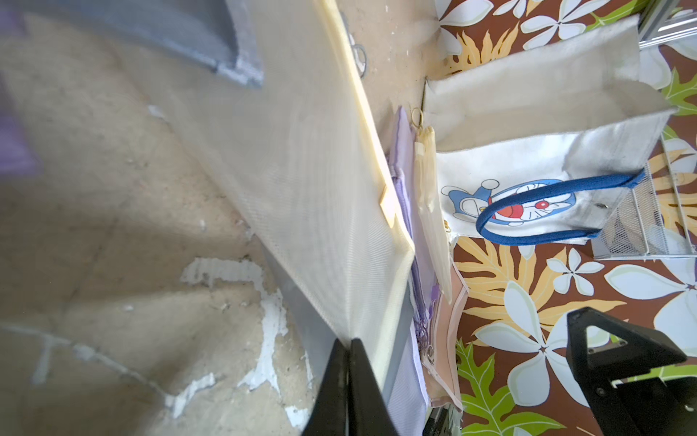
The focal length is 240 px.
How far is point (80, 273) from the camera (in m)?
0.063
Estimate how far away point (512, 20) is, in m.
0.538
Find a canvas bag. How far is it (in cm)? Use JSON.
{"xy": [548, 123], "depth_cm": 29.1}
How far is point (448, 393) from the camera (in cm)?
31.9
